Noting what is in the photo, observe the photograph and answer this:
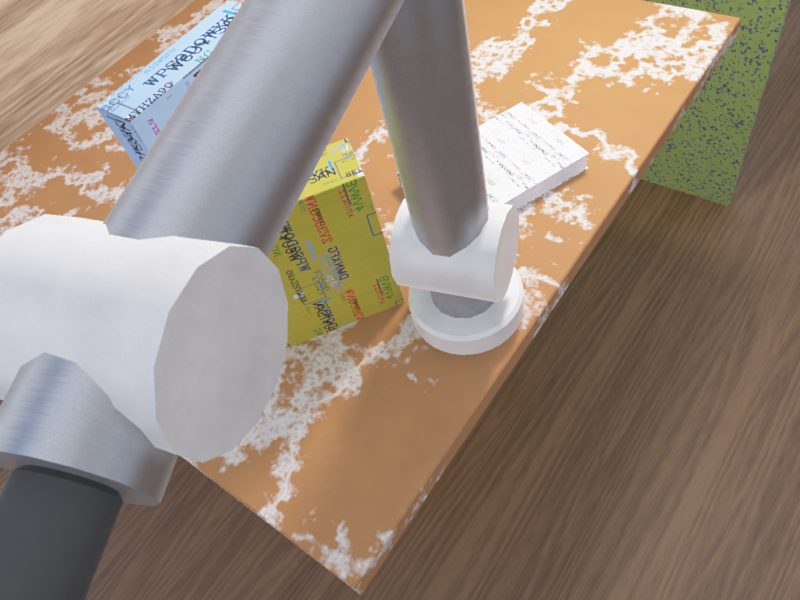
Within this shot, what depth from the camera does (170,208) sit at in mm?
288

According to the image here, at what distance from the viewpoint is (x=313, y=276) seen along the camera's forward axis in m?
0.686

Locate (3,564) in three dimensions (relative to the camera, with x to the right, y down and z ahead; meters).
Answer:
(-0.142, 0.095, 0.238)

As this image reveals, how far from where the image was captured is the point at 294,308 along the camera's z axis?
0.714 meters

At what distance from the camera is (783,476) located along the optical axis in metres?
1.190

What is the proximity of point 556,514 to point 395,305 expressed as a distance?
0.671 m

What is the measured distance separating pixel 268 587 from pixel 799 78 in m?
1.806

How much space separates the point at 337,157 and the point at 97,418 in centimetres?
42.2

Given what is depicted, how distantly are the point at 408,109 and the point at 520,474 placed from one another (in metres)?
0.958

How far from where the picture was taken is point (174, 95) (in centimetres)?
62.3

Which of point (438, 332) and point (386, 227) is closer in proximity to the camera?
point (438, 332)

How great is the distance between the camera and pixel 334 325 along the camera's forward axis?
75.8 cm

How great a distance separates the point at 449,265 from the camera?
61.8 cm

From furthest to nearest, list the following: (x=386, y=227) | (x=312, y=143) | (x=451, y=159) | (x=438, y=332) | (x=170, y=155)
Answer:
1. (x=386, y=227)
2. (x=438, y=332)
3. (x=451, y=159)
4. (x=312, y=143)
5. (x=170, y=155)

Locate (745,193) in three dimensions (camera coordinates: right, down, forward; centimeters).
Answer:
(82.1, -25.3, 157.5)

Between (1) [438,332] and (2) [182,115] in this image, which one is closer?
(2) [182,115]

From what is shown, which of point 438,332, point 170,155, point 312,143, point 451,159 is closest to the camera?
point 170,155

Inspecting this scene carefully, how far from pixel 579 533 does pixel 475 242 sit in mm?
802

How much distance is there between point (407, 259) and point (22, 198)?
2.359 ft

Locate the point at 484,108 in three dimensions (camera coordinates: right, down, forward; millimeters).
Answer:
(120, -272, 943)

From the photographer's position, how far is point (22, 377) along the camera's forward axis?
266 mm

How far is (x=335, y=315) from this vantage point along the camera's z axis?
2.445 feet

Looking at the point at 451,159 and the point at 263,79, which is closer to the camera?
the point at 263,79
